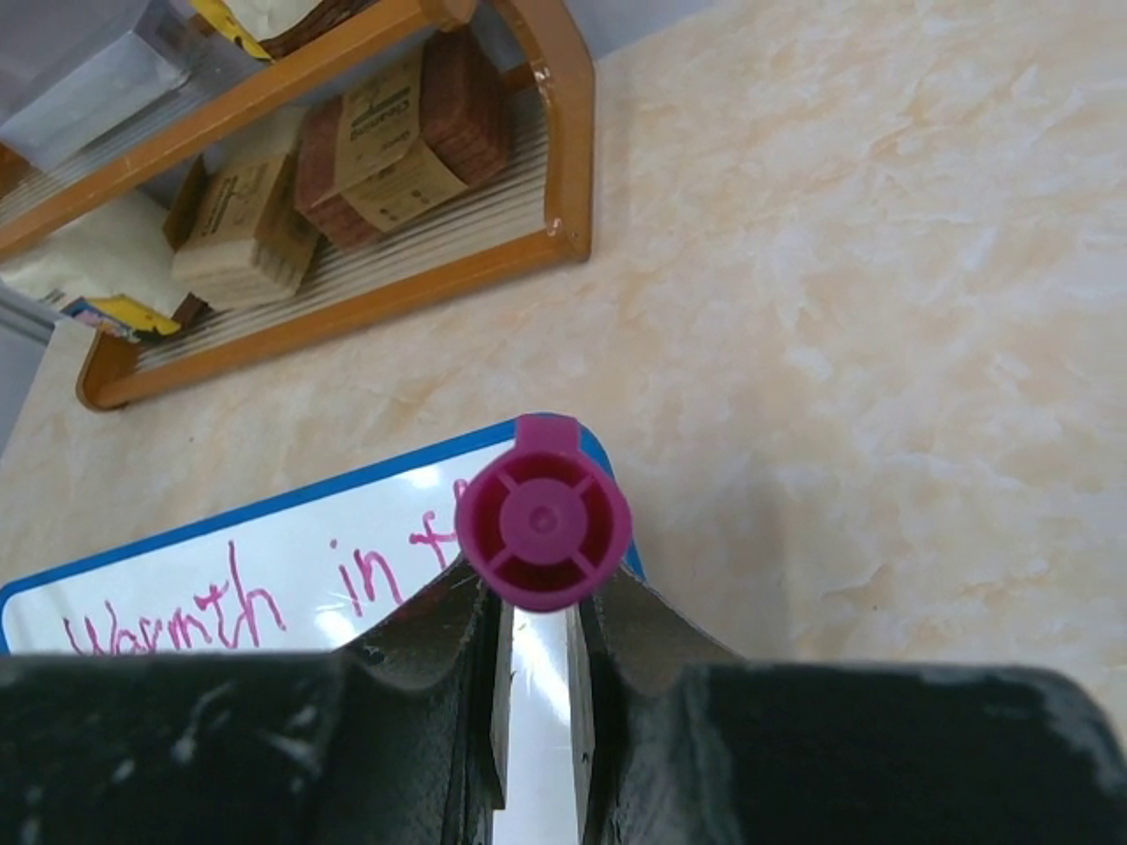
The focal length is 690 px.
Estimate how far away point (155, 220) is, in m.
0.56
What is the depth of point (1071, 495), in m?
0.25
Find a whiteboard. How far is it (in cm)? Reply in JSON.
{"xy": [294, 571], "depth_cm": 24.4}
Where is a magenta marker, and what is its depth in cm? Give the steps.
Pixel: (541, 520)
Opposite edges: (501, 456), (587, 595)
Size in the image = √((587 − 501)² + (595 − 456)²) = 163 px
Actual size ≈ 1.7 cm
Depth = focal length × actual size ÷ size in the image = 690 × 1.7 ÷ 163 = 7.2 cm
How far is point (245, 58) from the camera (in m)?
0.42
